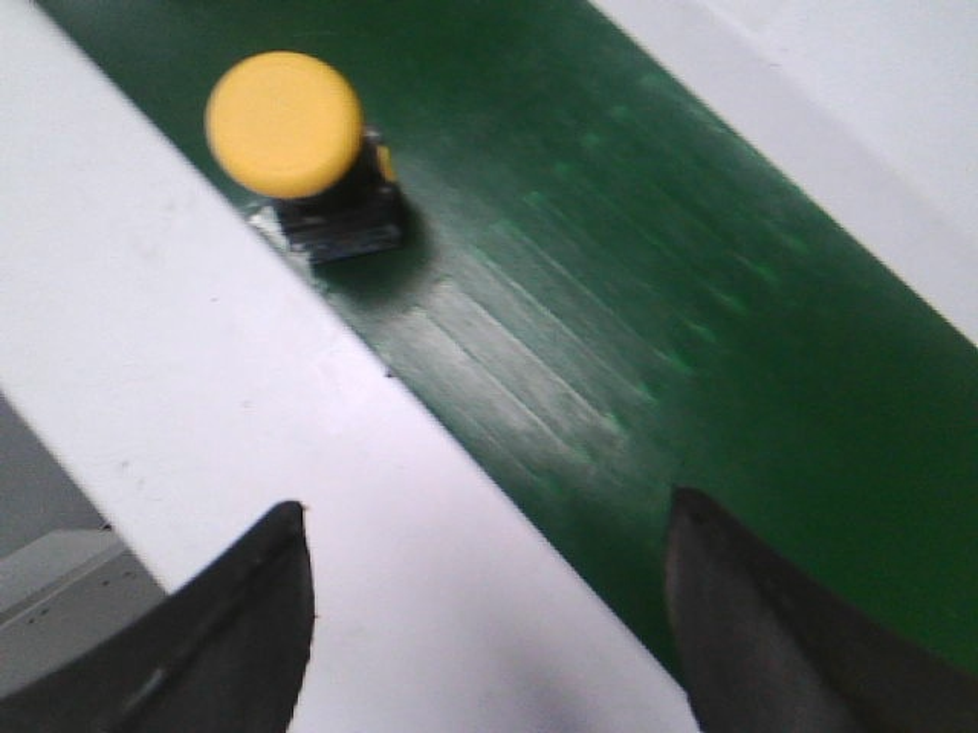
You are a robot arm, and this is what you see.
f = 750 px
[request] How much approach distance remains between the fingertips and the yellow mushroom-cap push button at pixel x=291, y=136, in centimetres? Number only.
[reply] 6.3
[request] Find the gripper displacement, left-right and up-down in the camera view, that aligns it with the yellow mushroom-cap push button at pixel x=291, y=136. Give it in centimetres.
[reply] left 4.3, up 5.7
[request] For this image, determine the depth of the green conveyor belt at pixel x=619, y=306. Give it in centimetres. Number only.
[reply] 25.7
[request] The green conveyor belt left of the gripper? Return a boolean.
[reply] False
